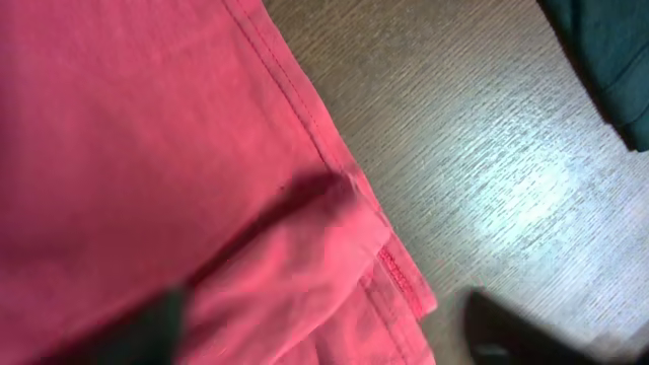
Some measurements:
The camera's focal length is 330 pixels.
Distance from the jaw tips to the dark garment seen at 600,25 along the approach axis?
12.3cm.
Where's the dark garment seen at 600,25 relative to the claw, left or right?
Right.
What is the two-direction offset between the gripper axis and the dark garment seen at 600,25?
Right 14.9cm, then up 7.4cm.
